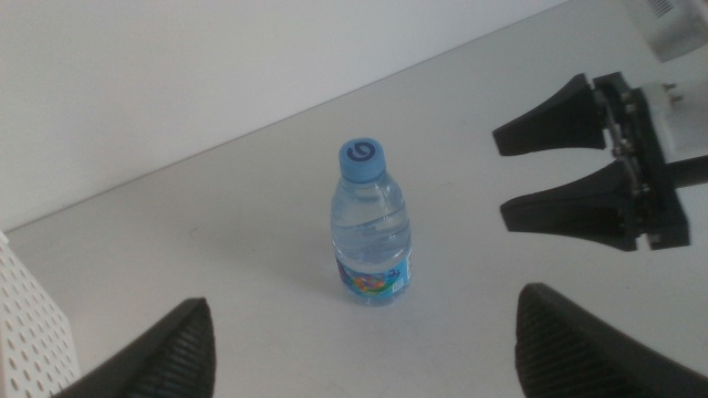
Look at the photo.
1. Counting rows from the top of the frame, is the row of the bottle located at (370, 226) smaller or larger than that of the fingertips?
Smaller.
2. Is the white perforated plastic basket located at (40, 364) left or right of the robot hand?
left
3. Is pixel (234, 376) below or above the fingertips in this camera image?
Below.
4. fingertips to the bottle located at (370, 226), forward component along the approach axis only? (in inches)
9.2
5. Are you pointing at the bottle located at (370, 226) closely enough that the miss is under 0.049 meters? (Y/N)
N.
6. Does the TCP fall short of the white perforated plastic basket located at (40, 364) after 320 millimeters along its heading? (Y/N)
N.
